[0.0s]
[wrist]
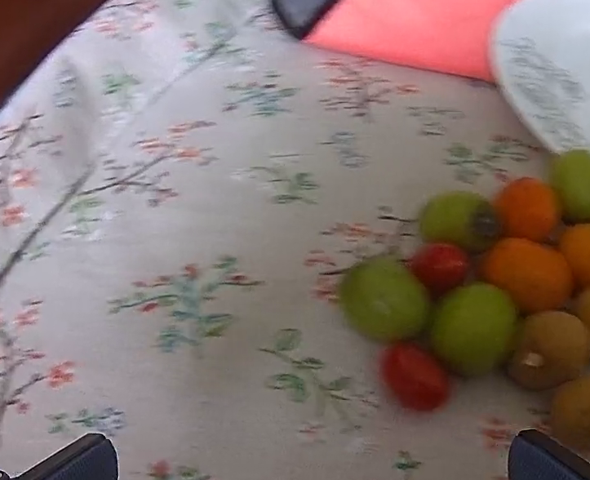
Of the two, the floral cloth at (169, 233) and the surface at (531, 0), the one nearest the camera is the floral cloth at (169, 233).
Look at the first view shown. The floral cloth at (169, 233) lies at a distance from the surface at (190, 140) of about 6cm.
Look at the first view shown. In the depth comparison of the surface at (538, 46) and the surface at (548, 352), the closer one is the surface at (548, 352).
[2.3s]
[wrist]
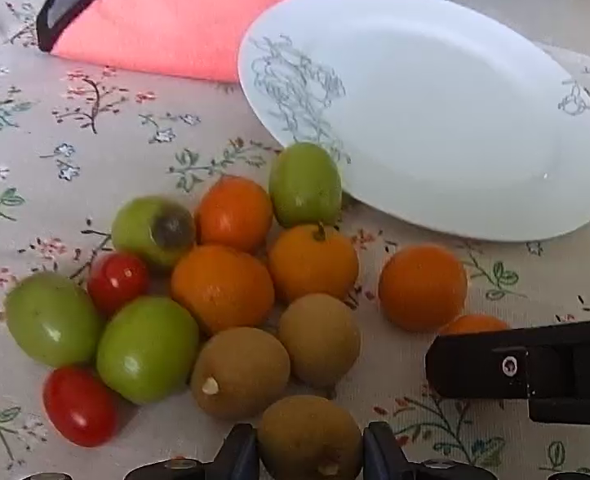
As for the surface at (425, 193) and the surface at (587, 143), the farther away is the surface at (587, 143).
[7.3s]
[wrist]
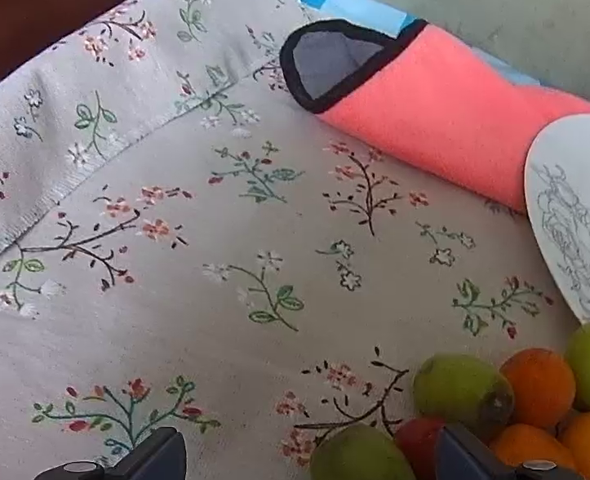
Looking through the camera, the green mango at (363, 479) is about 16cm away.
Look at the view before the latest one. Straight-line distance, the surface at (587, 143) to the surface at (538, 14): 124cm.
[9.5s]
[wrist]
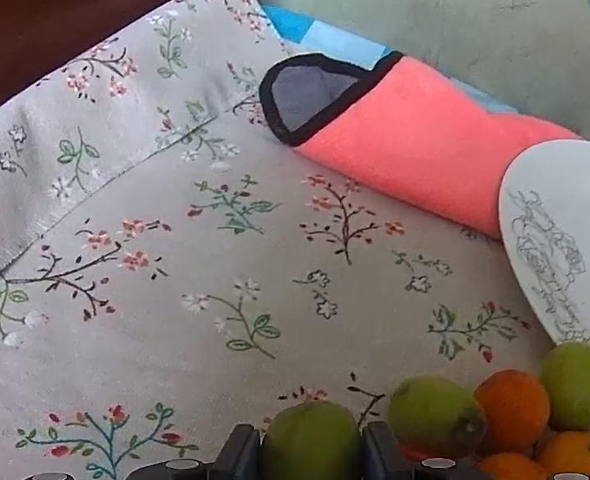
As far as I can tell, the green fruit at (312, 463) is 13cm from the camera.
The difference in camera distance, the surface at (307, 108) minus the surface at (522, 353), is 9cm.
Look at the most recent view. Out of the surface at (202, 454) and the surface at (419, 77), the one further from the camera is the surface at (419, 77).
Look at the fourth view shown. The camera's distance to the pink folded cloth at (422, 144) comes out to 30cm.
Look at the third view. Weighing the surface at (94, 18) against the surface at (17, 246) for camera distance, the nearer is the surface at (17, 246).
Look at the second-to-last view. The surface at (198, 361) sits 20cm from the camera.
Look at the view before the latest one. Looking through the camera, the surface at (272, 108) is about 31cm away.
